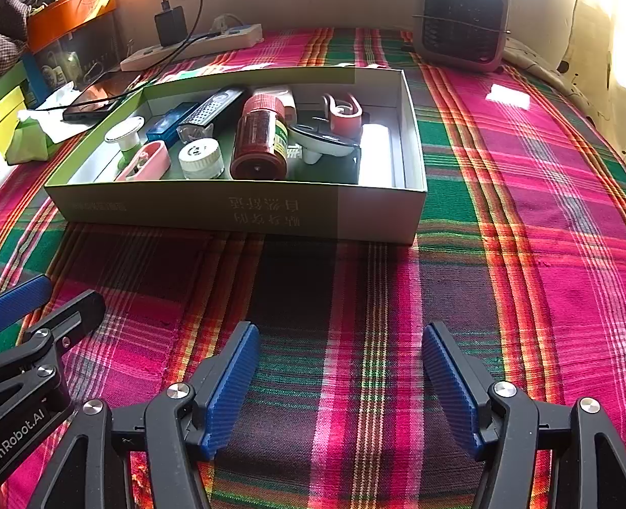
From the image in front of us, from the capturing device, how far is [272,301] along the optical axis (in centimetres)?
13.7

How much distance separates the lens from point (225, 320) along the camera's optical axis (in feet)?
0.437

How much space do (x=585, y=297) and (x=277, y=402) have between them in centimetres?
16.3

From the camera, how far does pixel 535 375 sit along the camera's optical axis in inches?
4.02

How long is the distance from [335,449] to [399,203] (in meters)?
0.102

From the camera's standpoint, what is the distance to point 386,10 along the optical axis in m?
0.410

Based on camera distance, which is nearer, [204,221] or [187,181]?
[187,181]

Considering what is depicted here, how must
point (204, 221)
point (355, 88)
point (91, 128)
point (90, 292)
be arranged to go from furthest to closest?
point (91, 128), point (355, 88), point (204, 221), point (90, 292)

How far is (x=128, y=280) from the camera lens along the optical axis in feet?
0.490

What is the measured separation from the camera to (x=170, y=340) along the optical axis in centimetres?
12.8

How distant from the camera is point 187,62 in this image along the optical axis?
1.259ft

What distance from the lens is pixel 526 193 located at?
168 millimetres

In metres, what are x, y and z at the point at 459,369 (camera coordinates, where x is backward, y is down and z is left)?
(-0.080, 0.034, -0.042)

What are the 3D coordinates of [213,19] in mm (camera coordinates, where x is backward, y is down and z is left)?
(-460, -454, 205)

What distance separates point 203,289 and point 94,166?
0.166 meters

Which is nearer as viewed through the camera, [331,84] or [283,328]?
[283,328]

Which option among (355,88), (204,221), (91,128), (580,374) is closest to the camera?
(580,374)

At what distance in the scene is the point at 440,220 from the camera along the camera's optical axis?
0.519 ft

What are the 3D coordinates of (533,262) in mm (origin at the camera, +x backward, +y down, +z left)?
(-136, 5, -116)

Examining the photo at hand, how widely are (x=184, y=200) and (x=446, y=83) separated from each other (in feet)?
0.951

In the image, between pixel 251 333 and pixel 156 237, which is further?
pixel 156 237

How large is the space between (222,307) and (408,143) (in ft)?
0.444

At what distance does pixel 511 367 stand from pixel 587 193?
0.548 feet
